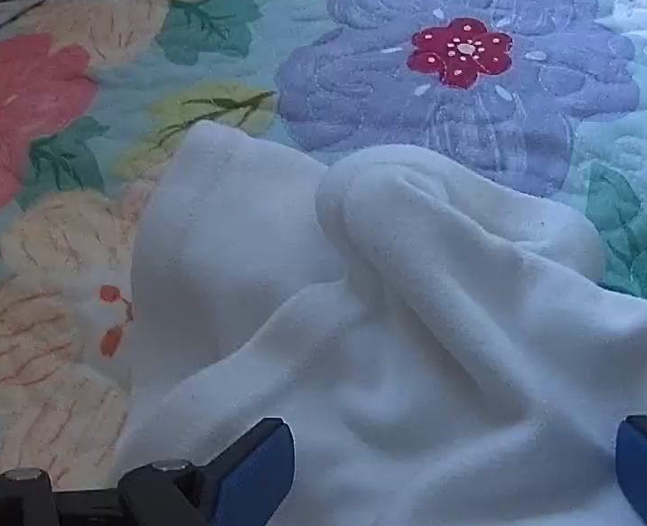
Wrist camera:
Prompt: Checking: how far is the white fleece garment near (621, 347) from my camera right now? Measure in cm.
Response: Somewhere near 13.9 cm.

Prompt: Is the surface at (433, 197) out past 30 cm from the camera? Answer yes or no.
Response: no

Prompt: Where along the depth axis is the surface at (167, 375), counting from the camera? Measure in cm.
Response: I'd say 20.8 cm.

